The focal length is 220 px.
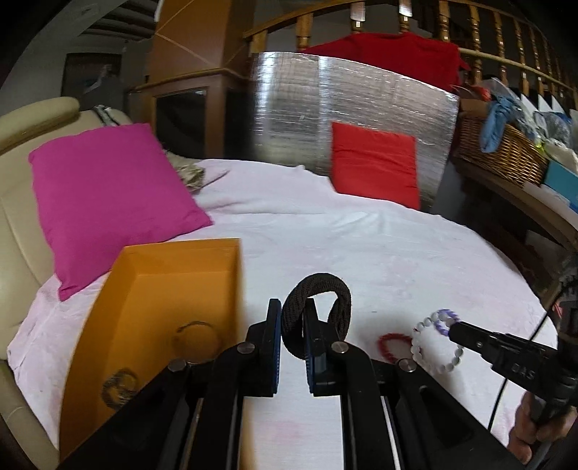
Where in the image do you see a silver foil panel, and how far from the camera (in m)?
(325,119), 0.895 m

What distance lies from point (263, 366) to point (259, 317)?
221 mm

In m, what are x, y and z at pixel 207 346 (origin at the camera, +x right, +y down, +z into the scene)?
(-0.099, 0.119, 0.237)

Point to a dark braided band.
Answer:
[318, 307]

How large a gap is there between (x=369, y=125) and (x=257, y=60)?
0.616 m

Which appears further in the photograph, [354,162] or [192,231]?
[354,162]

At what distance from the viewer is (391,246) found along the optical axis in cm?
47.0

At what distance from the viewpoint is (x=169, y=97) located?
2.282 ft

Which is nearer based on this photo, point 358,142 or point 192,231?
point 192,231

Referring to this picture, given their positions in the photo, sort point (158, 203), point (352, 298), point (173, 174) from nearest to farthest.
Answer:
point (352, 298), point (158, 203), point (173, 174)

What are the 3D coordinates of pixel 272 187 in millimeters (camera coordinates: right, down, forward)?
(-46, -175, 621)

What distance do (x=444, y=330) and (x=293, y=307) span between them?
0.302 meters

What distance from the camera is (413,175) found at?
2.731 feet

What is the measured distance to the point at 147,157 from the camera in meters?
0.418

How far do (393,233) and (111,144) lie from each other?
734 mm

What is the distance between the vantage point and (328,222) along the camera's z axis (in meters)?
0.556

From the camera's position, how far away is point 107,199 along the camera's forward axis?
12.46 inches

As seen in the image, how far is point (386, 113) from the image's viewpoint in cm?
82.1

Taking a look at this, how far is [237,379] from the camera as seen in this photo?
6.3 cm
